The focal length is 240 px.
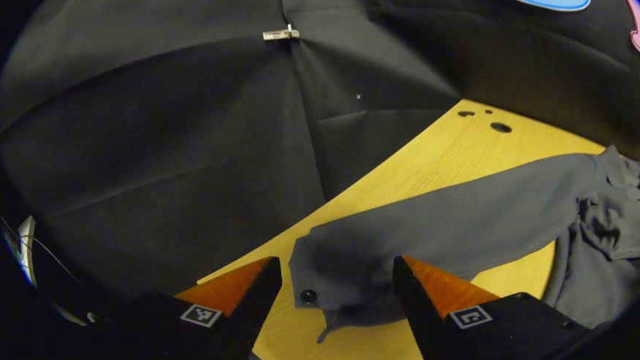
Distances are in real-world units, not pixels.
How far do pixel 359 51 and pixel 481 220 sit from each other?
1.723 ft

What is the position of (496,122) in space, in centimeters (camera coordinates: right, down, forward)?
(41.8, -14.5, 42.8)

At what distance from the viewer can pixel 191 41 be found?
14.39 inches

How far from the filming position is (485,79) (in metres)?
0.436

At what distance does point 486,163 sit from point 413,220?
0.196 m

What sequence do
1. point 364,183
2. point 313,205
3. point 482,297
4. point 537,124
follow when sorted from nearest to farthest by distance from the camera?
point 482,297 → point 364,183 → point 537,124 → point 313,205

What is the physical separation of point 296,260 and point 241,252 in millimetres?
477

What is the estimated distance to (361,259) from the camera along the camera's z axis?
0.233 m

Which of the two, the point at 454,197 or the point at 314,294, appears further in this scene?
the point at 454,197

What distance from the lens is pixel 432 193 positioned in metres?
0.288

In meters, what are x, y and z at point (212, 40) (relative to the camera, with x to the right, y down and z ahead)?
(-0.246, -0.335, 0.390)

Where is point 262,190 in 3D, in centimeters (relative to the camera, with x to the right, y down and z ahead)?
(-15.1, 3.3, 60.7)

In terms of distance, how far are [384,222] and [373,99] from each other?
45.7 cm

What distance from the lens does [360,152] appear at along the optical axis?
2.204 feet

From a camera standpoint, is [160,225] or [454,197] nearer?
[454,197]

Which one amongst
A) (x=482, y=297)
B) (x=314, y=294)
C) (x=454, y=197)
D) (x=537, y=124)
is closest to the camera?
(x=482, y=297)

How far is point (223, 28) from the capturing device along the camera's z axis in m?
0.388

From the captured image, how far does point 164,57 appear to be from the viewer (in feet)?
1.150

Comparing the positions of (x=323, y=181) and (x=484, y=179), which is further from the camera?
(x=323, y=181)

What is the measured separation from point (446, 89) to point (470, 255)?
1.759ft

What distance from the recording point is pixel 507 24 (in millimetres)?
266

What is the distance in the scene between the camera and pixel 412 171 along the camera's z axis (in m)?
0.337

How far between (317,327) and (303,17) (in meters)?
0.676
